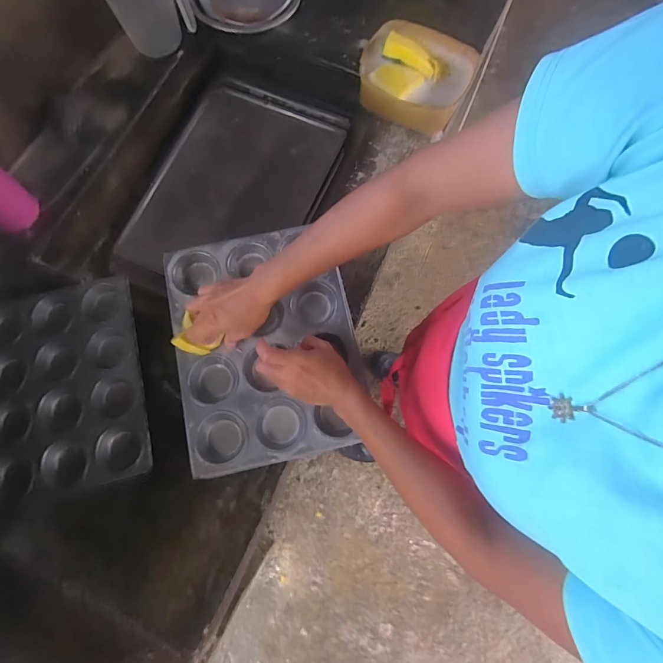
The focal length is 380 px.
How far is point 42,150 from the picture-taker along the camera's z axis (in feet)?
2.316

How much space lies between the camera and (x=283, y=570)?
47.28 inches

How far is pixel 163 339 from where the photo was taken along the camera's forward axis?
2.090ft

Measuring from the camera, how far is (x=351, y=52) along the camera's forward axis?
0.785 meters

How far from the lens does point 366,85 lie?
2.279 feet

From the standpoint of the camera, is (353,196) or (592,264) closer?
(592,264)

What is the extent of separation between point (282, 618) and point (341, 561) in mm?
244

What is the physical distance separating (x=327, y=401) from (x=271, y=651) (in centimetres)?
114.0

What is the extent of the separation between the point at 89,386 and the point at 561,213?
0.640 meters

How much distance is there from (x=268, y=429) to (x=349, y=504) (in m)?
0.887

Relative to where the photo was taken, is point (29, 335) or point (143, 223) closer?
point (29, 335)

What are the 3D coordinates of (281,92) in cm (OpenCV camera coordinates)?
(-11.8, -55.7, 88.0)

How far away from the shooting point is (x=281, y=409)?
50.9cm

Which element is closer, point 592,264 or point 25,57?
point 592,264

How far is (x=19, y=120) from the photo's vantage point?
677 mm

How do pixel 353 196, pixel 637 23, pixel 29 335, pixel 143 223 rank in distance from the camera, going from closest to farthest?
pixel 637 23 → pixel 353 196 → pixel 29 335 → pixel 143 223

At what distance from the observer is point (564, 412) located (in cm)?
22.8

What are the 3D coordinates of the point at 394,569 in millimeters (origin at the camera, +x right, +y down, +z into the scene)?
(205, 768, 1216)

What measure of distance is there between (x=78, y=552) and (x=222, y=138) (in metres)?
0.806

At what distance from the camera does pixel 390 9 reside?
809mm

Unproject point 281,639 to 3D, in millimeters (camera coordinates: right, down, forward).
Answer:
(-156, 953, 1167)

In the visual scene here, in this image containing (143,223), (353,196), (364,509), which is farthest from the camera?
(364,509)

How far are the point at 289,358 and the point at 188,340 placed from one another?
0.458 feet
